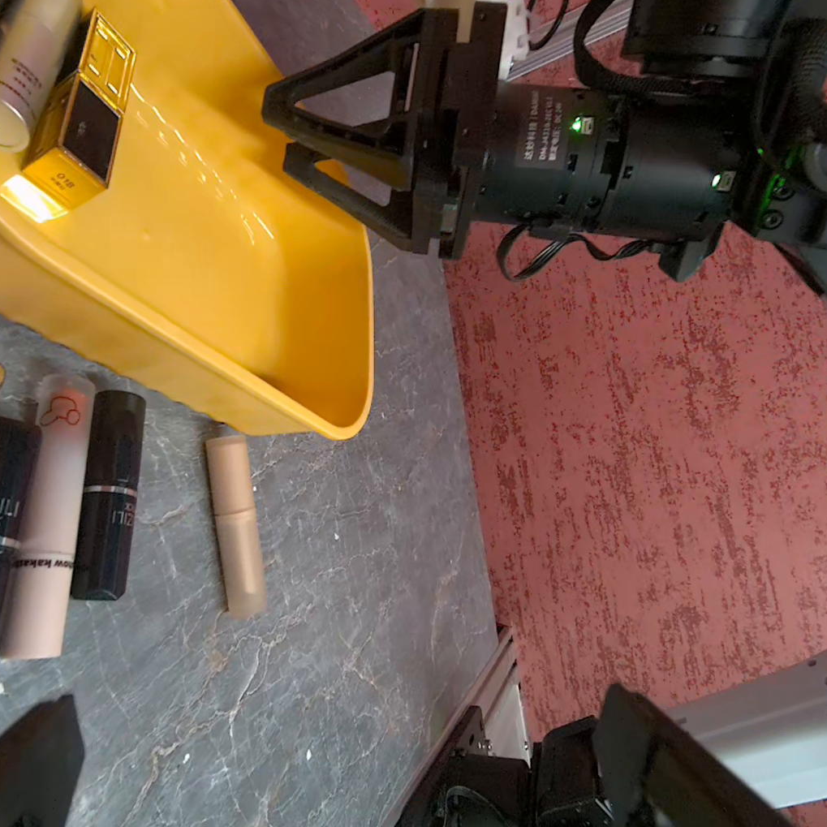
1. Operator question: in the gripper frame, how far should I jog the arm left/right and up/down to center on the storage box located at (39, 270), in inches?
Left: 3.3in and up: 2.0in.
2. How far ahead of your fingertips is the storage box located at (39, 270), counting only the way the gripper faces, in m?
0.093m.
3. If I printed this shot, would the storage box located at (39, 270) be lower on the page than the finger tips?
No.
